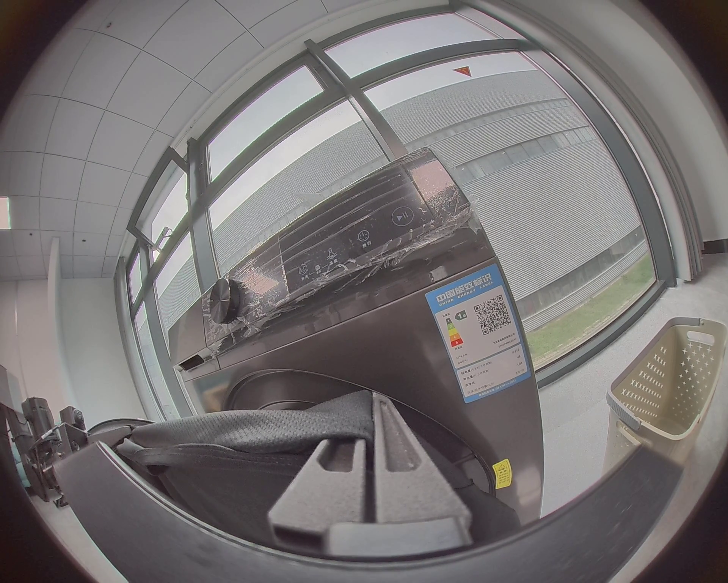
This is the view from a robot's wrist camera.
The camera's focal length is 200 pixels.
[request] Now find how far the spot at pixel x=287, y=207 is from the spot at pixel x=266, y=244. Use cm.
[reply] Roughly 109 cm in a straight line.
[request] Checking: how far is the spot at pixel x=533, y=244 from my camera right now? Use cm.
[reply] Approximately 76 cm.
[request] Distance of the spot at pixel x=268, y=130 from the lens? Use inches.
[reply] I'd say 44 in.
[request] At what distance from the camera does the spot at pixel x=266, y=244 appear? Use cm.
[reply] Around 21 cm.
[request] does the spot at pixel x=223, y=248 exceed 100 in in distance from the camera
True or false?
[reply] false
